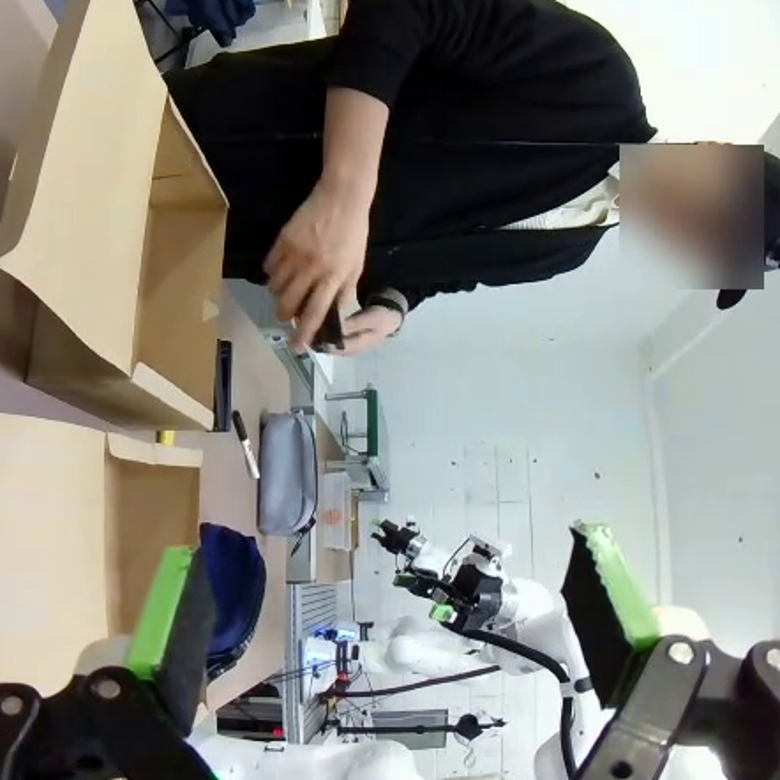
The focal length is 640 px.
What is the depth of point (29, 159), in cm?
23.4
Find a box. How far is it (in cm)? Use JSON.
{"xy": [113, 219], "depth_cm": 36.7}
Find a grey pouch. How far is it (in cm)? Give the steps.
Pixel: (290, 461)
Endpoints: (287, 413), (287, 535)
Size in the image = 535 - 413 = 122 px
Real size ~ 21.8 cm
Distance from the camera = focal length * real size / size in the image = 640 * 21.8 / 122 = 114.4 cm
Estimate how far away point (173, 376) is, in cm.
60.4
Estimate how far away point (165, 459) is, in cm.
46.1
